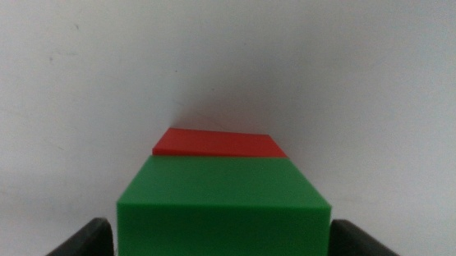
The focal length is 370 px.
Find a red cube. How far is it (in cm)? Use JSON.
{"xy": [218, 143], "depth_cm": 16.4}
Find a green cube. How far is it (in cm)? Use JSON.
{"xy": [221, 221], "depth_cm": 10.1}
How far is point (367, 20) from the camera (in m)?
0.170
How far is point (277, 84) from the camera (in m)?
0.178
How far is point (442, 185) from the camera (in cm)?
18.6
